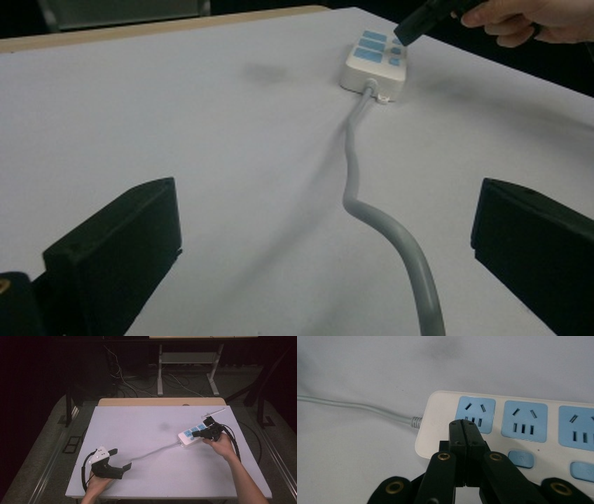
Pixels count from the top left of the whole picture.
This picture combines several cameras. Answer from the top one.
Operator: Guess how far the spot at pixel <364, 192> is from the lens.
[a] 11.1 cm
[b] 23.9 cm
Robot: [b]
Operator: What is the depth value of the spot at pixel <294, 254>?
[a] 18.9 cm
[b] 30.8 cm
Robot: [a]
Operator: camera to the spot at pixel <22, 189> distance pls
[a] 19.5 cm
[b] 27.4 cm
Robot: [a]
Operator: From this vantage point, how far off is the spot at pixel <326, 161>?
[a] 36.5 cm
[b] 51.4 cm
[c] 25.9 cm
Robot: [c]
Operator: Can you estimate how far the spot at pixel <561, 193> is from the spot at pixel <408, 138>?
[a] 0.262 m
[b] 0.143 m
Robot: [b]
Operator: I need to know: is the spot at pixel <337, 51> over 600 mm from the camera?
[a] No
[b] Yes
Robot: [a]
